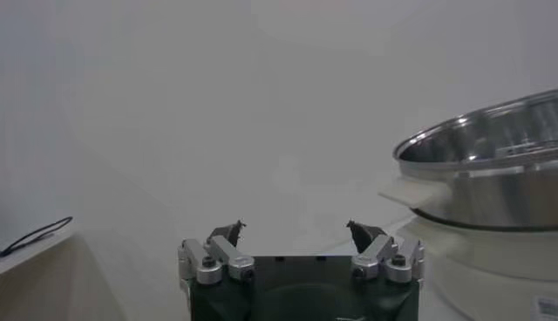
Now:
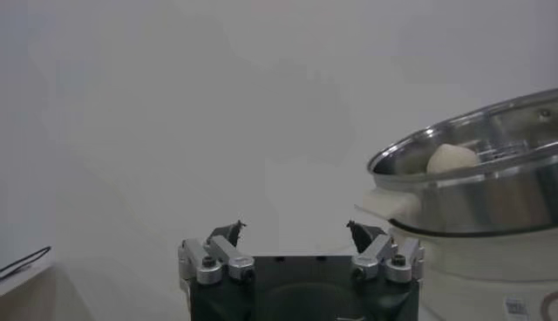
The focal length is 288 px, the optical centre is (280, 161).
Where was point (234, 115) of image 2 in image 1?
[255, 95]
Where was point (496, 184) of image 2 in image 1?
[535, 177]
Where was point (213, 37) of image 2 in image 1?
[237, 13]
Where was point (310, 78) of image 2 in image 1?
[335, 60]
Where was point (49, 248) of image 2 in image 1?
[70, 218]
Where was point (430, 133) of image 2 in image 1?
[462, 122]
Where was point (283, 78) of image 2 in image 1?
[307, 60]
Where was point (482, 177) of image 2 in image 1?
[520, 169]
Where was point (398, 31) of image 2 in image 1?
[431, 14]
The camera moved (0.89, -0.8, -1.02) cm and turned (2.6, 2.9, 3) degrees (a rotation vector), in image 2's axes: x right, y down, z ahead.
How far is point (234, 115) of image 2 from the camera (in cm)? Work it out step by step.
Match in image 1: (255, 95)
Lens distortion: small
Corrected for the turn = (255, 95) rotated by (-2.6, -2.9, -3) degrees = (237, 110)
Disparity in y = 110 - 115 = -5 px, too small to triangulate
Estimated depth ≈ 61.3 cm
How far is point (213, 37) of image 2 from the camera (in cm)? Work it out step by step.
Match in image 1: (237, 13)
Lens distortion: small
Corrected for the turn = (237, 13) rotated by (-2.6, -2.9, -3) degrees = (216, 31)
Disparity in y = 31 - 37 = -6 px, too small to triangulate
Estimated depth ≈ 58.7 cm
